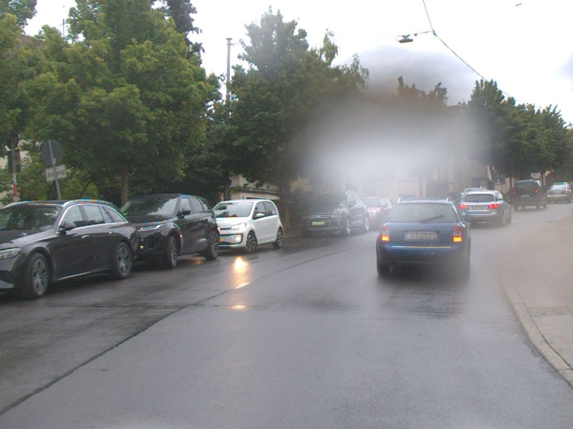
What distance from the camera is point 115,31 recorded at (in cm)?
2193

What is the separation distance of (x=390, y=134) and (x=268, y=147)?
2234 cm

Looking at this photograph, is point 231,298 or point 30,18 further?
point 30,18

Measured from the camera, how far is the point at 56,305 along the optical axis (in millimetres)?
11689

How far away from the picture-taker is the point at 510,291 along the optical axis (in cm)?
1207

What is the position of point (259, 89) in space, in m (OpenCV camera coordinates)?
(-1.07, -4.70, 31.65)

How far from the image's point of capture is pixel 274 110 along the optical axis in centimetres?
3158

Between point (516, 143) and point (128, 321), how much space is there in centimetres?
6710

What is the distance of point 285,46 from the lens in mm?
32535

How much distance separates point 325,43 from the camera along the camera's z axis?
1923 inches

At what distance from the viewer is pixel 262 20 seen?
109 feet

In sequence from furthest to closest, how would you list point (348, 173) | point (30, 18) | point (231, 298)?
point (348, 173), point (30, 18), point (231, 298)

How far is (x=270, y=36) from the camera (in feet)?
107

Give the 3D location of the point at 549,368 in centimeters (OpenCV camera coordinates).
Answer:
(242, 136, 744)

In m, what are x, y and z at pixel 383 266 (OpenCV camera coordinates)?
(1.75, 0.88, 14.51)

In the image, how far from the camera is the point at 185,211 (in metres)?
18.5

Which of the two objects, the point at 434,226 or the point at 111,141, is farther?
the point at 111,141

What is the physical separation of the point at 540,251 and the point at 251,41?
18.2m

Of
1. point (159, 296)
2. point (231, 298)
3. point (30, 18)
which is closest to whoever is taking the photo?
point (231, 298)

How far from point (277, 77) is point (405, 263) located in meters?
20.0

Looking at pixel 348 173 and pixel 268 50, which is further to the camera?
pixel 348 173

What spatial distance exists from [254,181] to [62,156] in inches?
653

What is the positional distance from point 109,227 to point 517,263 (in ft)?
26.7
